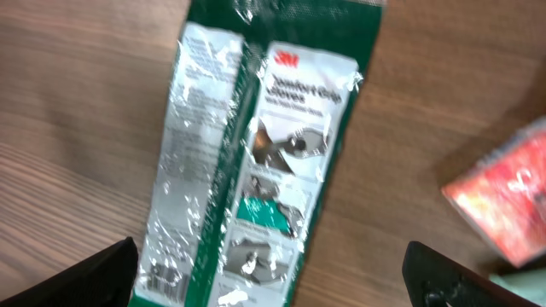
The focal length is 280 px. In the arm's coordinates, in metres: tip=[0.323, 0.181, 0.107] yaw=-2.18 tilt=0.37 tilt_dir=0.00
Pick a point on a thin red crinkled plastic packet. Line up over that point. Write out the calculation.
Thin red crinkled plastic packet: at (497, 195)
Going straight down, the gripper lands at: (304, 181)
Error right in the image ≈ 0.113 m
Error up in the image ≈ 0.002 m
Image right, in the arm's axes = (cos(yaw), sin(yaw)) = (cos(-2.18), sin(-2.18)) = (-0.572, -0.820)
Image up, in the arm's axes = (-sin(yaw), cos(yaw)) = (0.820, -0.572)
Move = error right × image right + error up × image up = 0.113 × (-0.572, -0.820) + 0.002 × (0.820, -0.572) = (-0.063, -0.094) m
New position = tip + move = (0.323, 0.181) + (-0.063, -0.094) = (0.260, 0.087) m
Length of the move = √((-0.063)² + (-0.094)²) = 0.113 m
Already lined up (within 0.02 m)? 0.113 ≥ 0.02, so no
